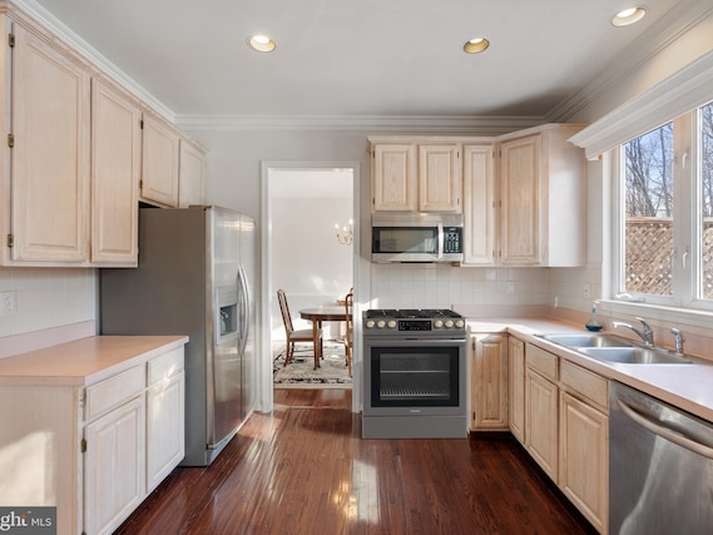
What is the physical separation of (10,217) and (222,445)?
6.15ft

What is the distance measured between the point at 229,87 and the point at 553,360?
9.63ft

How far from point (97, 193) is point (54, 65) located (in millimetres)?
608

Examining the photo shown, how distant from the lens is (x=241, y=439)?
2890 millimetres

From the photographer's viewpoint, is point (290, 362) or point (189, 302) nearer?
point (189, 302)

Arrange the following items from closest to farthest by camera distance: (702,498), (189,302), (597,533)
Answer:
(702,498) < (597,533) < (189,302)

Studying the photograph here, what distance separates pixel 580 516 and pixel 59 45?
3.48 m

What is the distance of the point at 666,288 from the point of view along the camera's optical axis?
209 cm

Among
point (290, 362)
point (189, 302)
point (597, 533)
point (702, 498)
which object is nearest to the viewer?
point (702, 498)

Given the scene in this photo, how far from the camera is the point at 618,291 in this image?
2505 millimetres

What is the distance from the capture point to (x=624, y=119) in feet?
6.93

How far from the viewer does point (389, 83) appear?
272 cm

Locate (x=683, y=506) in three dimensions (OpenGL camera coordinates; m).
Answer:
(1.07, -0.78, -1.16)

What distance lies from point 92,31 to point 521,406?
360 centimetres

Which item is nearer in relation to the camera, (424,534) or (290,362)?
(424,534)

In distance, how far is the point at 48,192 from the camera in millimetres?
1762

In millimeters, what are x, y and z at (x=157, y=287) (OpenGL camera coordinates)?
(-1298, -131, -2466)

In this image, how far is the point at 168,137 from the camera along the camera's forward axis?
2.76 metres

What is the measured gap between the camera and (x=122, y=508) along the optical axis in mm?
1830

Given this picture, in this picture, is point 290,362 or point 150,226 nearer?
point 150,226

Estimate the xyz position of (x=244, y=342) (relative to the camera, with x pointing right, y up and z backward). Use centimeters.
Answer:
(-88, -59, -296)

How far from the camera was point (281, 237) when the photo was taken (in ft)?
23.0

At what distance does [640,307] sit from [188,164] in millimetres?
3395
